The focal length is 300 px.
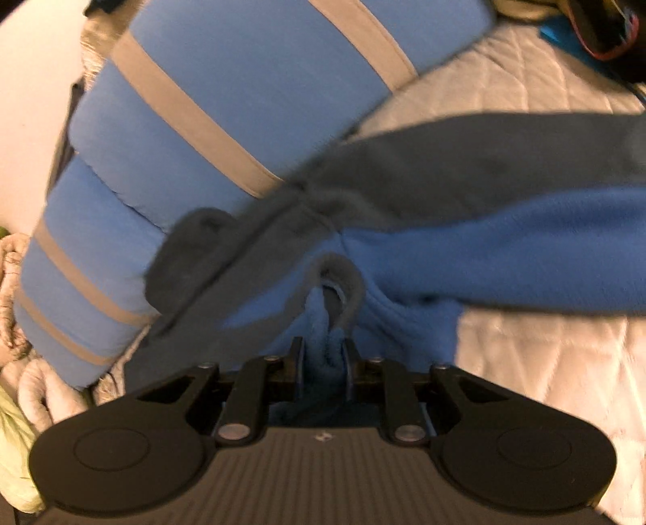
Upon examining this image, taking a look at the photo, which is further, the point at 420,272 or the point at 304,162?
the point at 304,162

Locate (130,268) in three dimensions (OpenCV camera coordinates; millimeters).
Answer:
(-315, -3, 424)

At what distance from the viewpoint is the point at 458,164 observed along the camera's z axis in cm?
20.2

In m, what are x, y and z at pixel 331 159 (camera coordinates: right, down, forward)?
(0.011, -0.111, 0.285)

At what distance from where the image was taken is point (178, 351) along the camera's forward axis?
0.349m

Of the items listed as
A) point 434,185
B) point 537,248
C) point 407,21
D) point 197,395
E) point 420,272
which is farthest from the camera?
point 407,21

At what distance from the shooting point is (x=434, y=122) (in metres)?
0.224

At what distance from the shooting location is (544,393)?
12.7cm

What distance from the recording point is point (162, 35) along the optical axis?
0.775 feet

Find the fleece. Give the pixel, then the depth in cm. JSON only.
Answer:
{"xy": [504, 250], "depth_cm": 15.4}

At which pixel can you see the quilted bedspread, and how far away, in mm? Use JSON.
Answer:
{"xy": [544, 363], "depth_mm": 134}

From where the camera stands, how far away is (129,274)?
16.88 inches

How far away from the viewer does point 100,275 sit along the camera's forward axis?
42.0cm

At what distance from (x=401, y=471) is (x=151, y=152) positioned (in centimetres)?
41.3

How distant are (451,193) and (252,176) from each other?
25.1cm

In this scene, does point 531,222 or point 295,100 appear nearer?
point 531,222

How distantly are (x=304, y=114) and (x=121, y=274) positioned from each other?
1.265ft

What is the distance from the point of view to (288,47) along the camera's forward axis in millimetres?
259

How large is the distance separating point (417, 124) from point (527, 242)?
148mm
